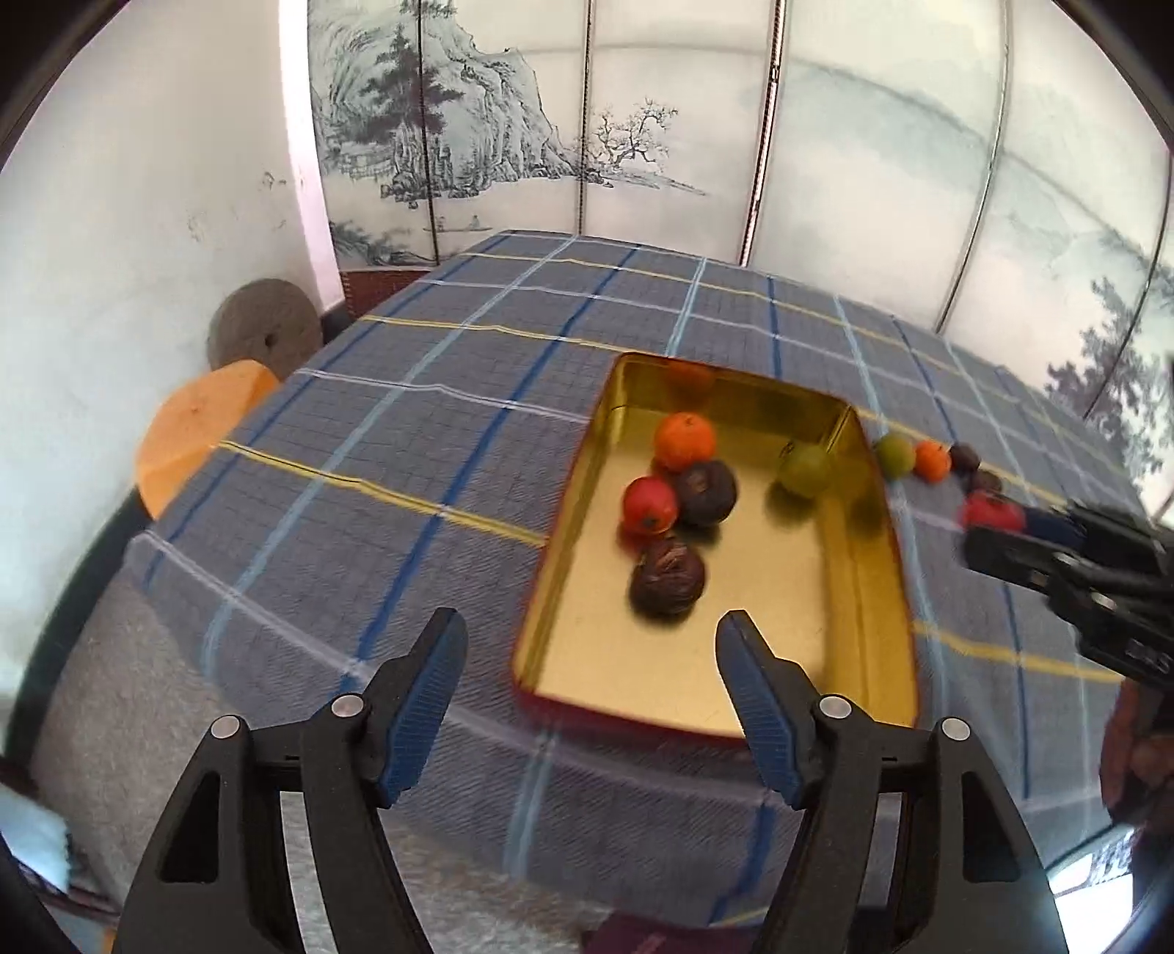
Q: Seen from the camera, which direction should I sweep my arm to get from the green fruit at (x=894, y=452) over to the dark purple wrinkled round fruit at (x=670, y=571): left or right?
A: left
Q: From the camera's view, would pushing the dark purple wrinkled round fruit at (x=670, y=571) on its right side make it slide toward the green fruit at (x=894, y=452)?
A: no
